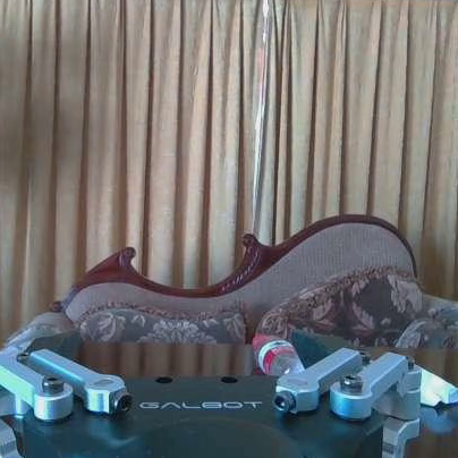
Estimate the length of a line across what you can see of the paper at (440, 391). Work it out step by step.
Actual span ≈ 4.0 cm
Opposite edges: (434, 406), (445, 380)
Apparent span = √((445 − 434)² + (406 − 380)²) = 28 px
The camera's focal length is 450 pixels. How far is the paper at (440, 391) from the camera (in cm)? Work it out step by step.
Distance = focal length × actual span / apparent span = 450 × 4.0 / 28 = 64.3 cm
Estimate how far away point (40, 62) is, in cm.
251.3
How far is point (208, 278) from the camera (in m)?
2.628
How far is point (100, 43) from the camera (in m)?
2.525
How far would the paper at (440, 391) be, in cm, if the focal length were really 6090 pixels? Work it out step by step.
Distance = focal length × actual span / apparent span = 6090 × 4.0 / 28 = 870.0 cm
